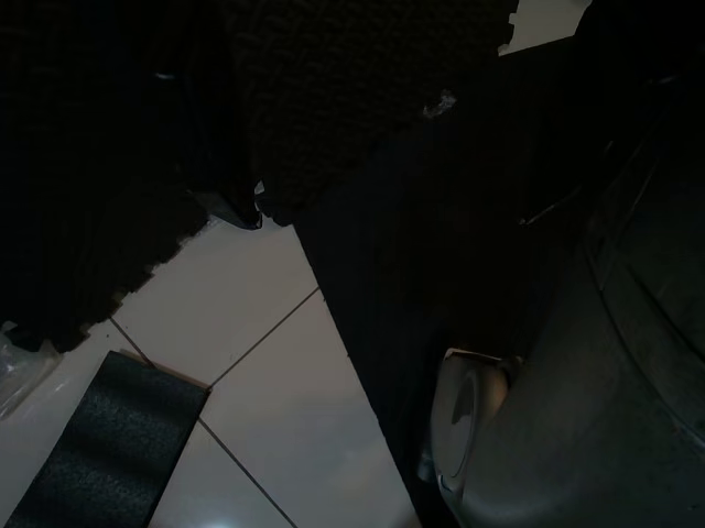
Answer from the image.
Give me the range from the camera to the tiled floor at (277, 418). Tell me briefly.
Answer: Roughly 57.0 cm.
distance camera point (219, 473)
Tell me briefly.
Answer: About 54.4 cm from the camera.
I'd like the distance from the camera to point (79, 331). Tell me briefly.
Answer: 55.9 cm or so.
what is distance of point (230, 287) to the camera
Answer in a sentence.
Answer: Its depth is about 62.4 cm.
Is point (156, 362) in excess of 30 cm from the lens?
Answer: Yes
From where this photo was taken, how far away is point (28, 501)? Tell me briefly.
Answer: 50.0 cm.
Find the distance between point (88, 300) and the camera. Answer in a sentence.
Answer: I'd estimate 54.6 cm.
